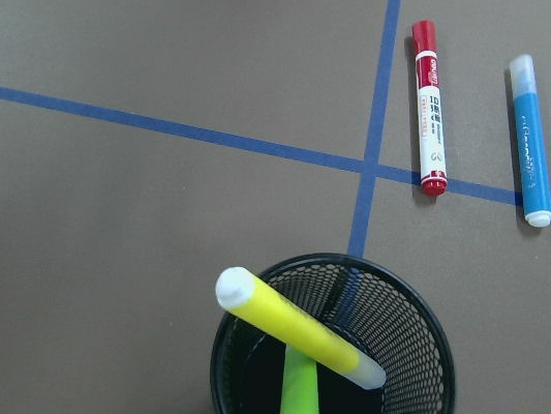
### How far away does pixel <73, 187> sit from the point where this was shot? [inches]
Approx. 12.3 inches

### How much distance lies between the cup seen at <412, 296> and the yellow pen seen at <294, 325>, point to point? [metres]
Approx. 0.049 metres

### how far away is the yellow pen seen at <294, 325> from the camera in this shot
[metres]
Approx. 0.182 metres

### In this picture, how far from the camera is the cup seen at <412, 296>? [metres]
Approx. 0.191 metres

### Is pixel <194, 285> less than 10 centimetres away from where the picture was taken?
No

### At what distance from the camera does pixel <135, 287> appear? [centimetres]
Approx. 28.5 centimetres

